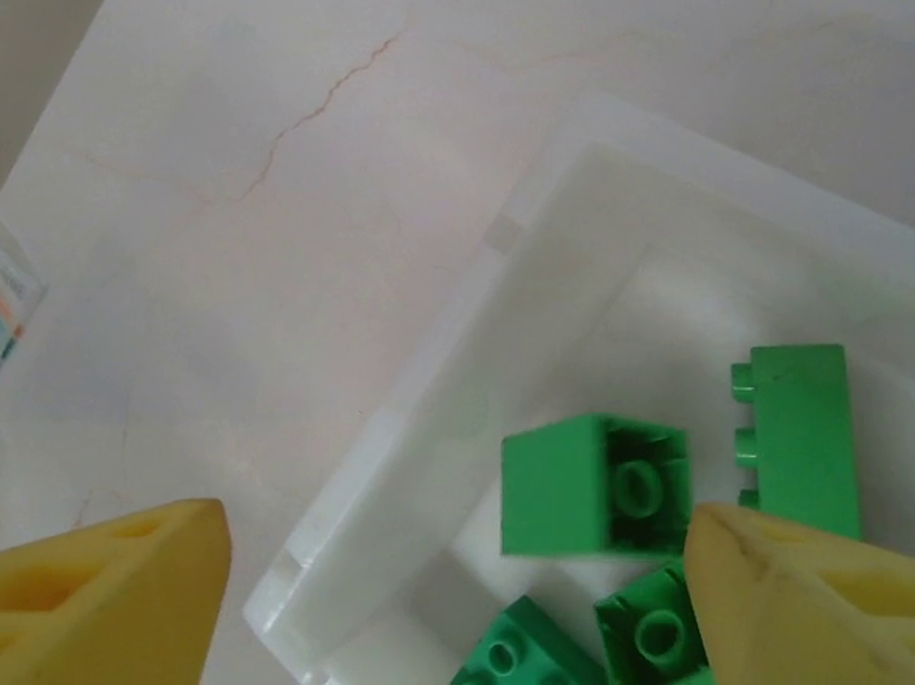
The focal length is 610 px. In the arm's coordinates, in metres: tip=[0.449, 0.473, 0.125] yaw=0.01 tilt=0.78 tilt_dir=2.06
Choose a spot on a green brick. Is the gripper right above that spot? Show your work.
Green brick: at (597, 484)
Spot straight below the gripper: (569, 496)
Error right in the picture ~ 0.008 m
Error up in the picture ~ 0.003 m
Picture right, in the arm's axes = (cos(yaw), sin(yaw)) = (cos(0.01), sin(0.01)) = (1.000, 0.010)
Picture up, in the arm's axes = (-sin(yaw), cos(yaw)) = (-0.010, 1.000)
Move = error right * picture right + error up * picture up = 0.008 * (1.000, 0.010) + 0.003 * (-0.010, 1.000) = (0.008, 0.003) m
Target = tip + move = (0.449, 0.473) + (0.008, 0.003) = (0.457, 0.476) m
Distance to move = sqrt(0.008**2 + 0.003**2) = 0.009 m
Lined up (within 0.02 m)? 0.009 < 0.02, so yes
